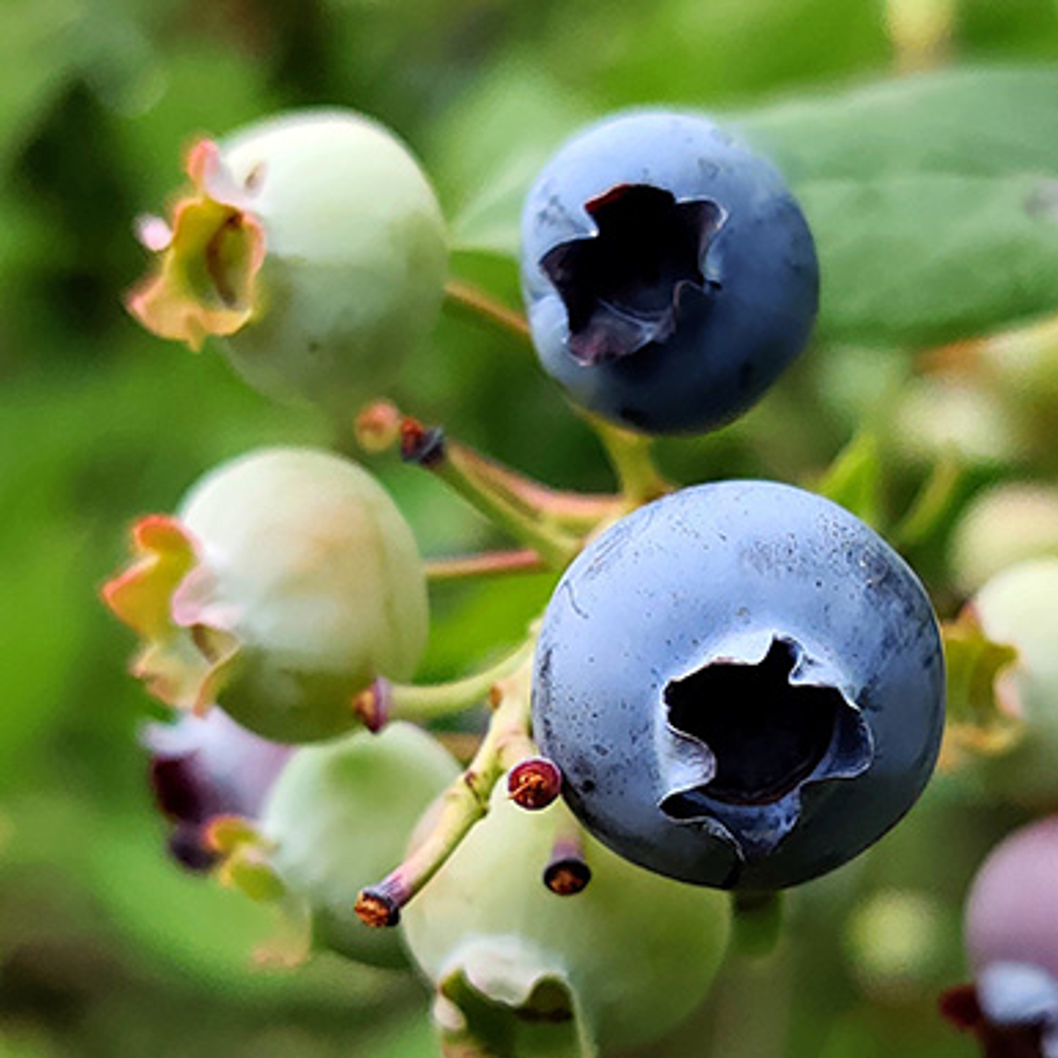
Input: What depth does the camera see the star-shaped calyx crown near (633, 270) at? No need to be exact.
Output: about 0.09 metres
Input: Determine the additional camera distance of the blurred green leaf near (985, 190) over the unripe green blueberry near (556, 949). No need to be exact.
Output: about 0.03 metres
Input: So how far away from us is the blueberry near (737, 685) in this picture? No need to be exact.
Output: about 0.08 metres
Input: What's the length of the vector from the blueberry near (737, 685) to the star-shaped calyx crown near (633, 270)? No need to be exact.
Output: about 0.02 metres
Input: Quick one: the point at (248, 575) nearer the lens than the point at (872, 127)?
Output: yes
Input: What depth would a depth sensor at the camera report for the point at (375, 152)? No need to be exact.
Output: about 0.10 metres
Input: Could you estimate how far the point at (743, 845) is from the camera? No need to be exact.
Output: about 0.08 metres
